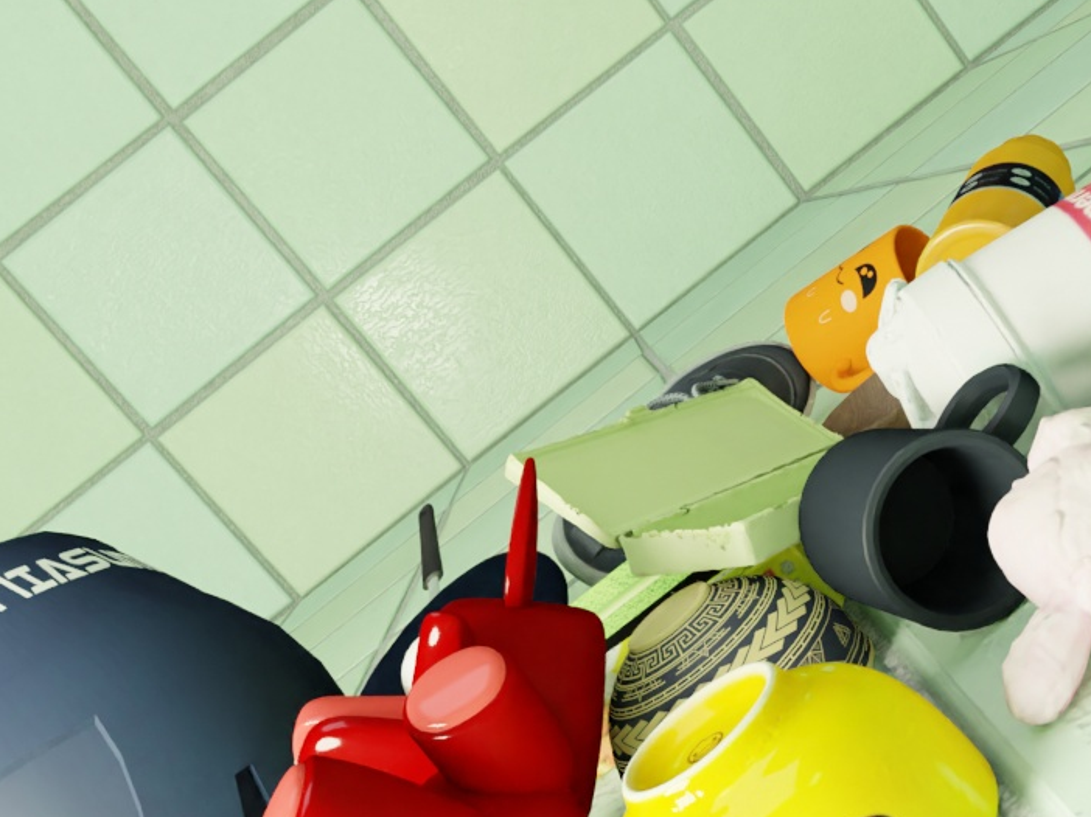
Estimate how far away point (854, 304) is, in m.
0.901
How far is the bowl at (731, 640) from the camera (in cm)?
56.3
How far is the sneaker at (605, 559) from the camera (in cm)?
89.8
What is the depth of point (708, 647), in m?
0.632
